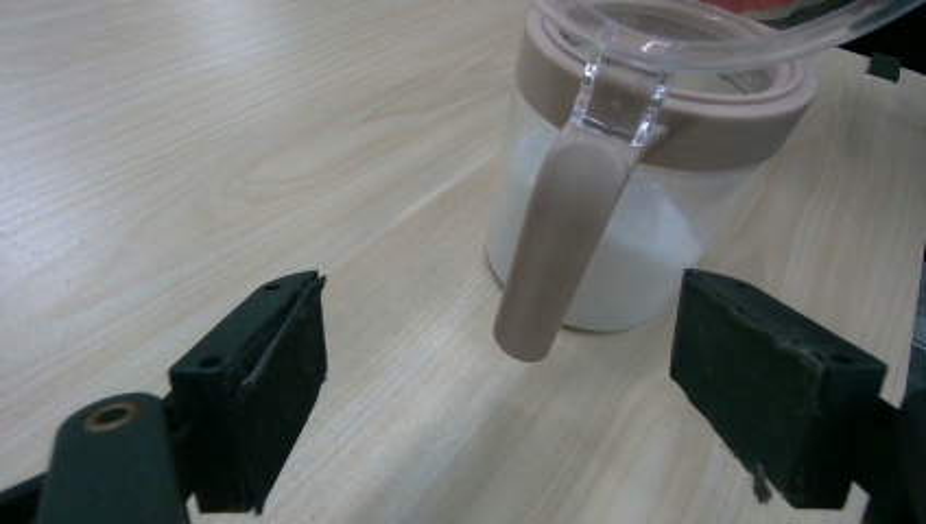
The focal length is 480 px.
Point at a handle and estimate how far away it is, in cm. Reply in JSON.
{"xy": [590, 160], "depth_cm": 9.7}
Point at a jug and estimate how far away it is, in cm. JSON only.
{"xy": [667, 86], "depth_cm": 9.6}
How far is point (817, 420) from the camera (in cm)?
6.3
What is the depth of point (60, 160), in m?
0.210
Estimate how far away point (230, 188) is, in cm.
20.8
